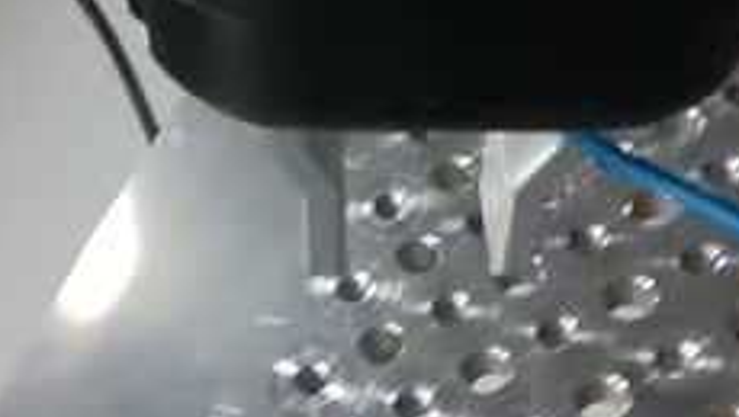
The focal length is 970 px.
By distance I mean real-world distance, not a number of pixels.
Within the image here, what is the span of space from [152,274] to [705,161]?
11.3 centimetres

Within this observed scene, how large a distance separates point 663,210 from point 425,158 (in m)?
0.049

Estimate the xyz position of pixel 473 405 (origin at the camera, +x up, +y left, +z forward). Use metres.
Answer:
(-0.034, -0.018, 0.171)

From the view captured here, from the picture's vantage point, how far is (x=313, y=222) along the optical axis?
7.94 inches

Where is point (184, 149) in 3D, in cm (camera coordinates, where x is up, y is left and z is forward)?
(1.4, 4.2, 22.3)

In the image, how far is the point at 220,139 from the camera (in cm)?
22.2

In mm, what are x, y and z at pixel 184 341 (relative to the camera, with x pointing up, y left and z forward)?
(-26, 36, 191)

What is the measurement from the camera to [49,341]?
0.199 meters

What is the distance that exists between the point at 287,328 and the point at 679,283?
7.3 centimetres

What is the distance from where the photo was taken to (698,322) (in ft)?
0.558

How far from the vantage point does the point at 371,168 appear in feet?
0.676

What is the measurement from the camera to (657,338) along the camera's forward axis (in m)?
0.170

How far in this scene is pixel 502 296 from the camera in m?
0.182

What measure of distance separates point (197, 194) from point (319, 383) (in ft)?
0.186

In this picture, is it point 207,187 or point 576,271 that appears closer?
point 576,271

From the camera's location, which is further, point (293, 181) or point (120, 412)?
point (293, 181)

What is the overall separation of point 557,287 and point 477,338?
0.058 ft

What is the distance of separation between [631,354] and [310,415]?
0.189ft

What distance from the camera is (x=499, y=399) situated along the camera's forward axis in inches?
6.71

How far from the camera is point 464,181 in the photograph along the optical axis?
199 mm
